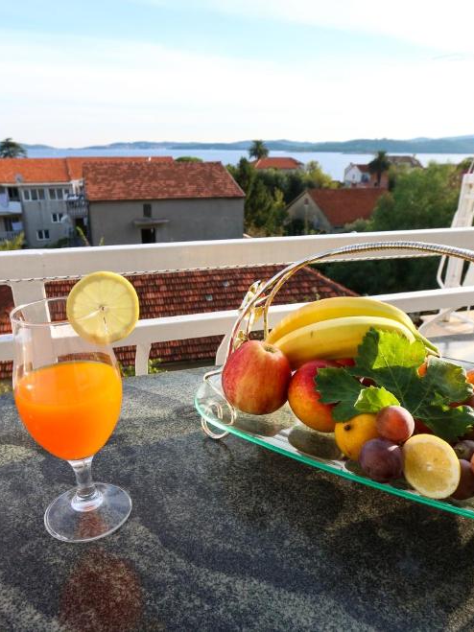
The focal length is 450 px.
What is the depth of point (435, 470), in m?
0.47
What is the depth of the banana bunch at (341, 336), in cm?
67.3
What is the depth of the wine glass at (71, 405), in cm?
52.5
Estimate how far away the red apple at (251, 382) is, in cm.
63.1
